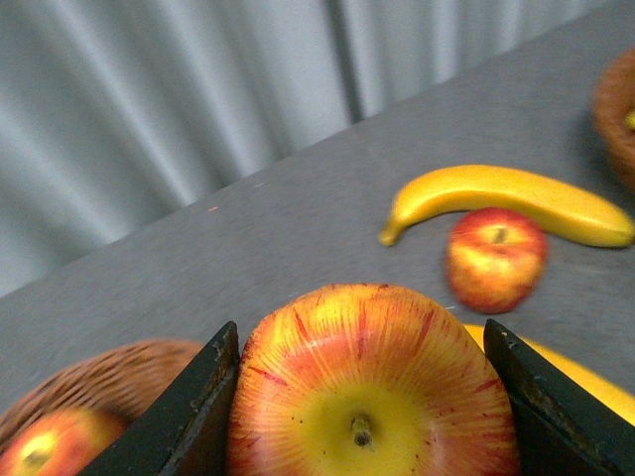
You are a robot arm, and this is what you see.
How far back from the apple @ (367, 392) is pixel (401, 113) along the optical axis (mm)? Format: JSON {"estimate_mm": 438}
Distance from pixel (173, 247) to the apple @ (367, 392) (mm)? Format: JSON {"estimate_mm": 404}
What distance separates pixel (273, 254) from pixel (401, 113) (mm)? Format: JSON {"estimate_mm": 266}
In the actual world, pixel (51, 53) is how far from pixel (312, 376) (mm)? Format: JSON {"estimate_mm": 431}
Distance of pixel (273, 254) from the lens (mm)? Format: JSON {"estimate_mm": 397}
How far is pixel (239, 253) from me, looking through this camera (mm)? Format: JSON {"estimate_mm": 409}
